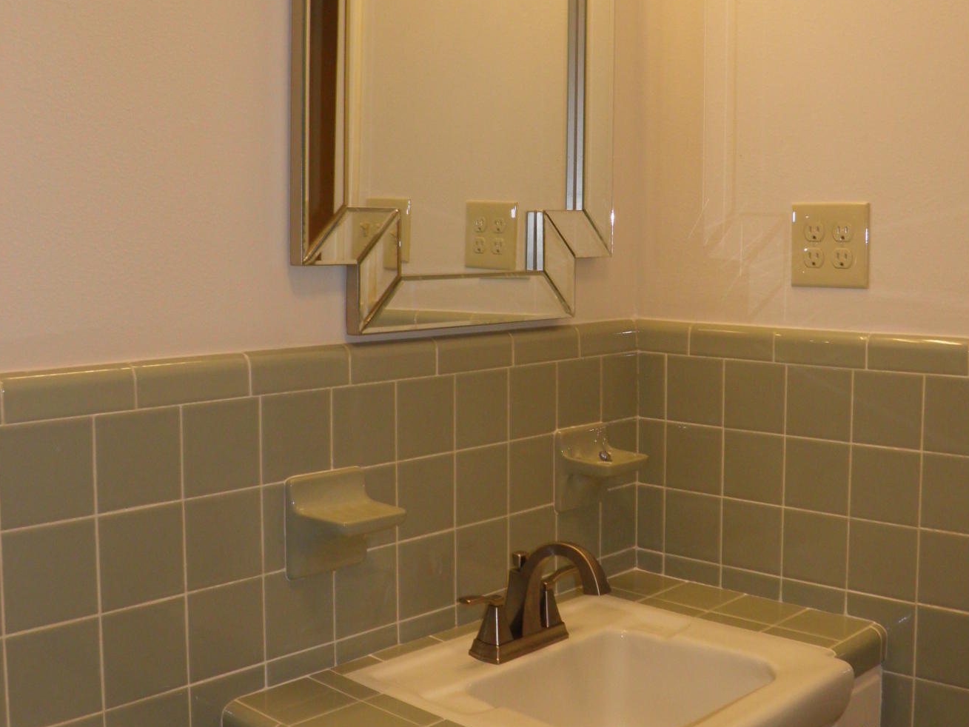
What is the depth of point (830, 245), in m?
1.78
